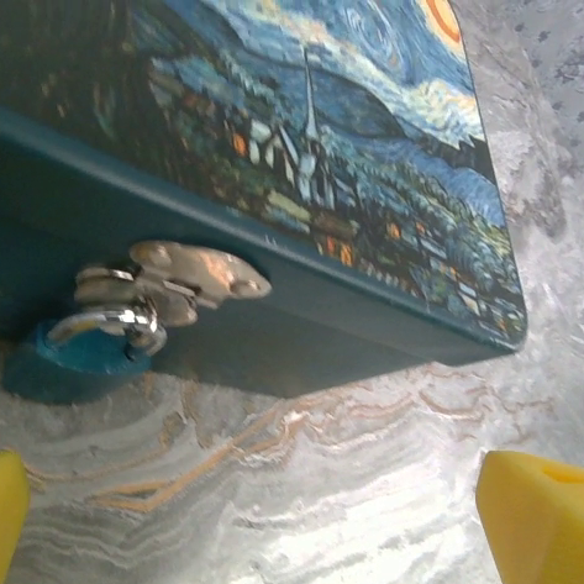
<question>A vertical line starts at the photo's centre and slides sideways. To reach a side edge without ever crossing the padlock near [78, 358], which way should it slide, right or left?</question>
<answer>right</answer>
<question>Scanning the picture left to right like English text, which would you reach first, the padlock near [78, 358] or the clasp near [195, 274]?</question>
<answer>the padlock</answer>
<question>Suppose someone pokes the clasp near [195, 274] so it slides left in the picture; does it go away from the centre or toward the centre of the frame?</question>
<answer>away from the centre</answer>
